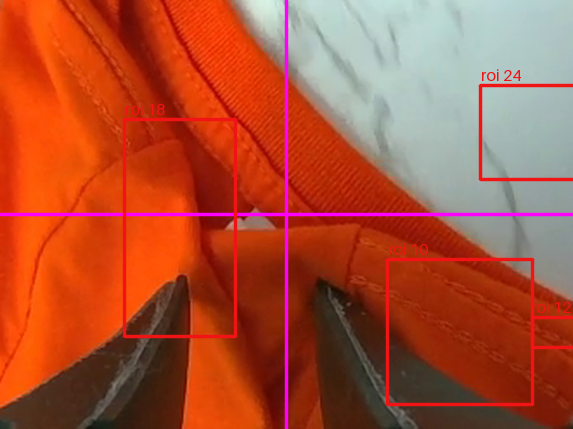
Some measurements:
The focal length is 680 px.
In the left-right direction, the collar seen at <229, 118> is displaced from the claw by 0.005 m to the left.
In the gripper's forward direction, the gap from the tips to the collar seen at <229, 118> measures 0.034 m.
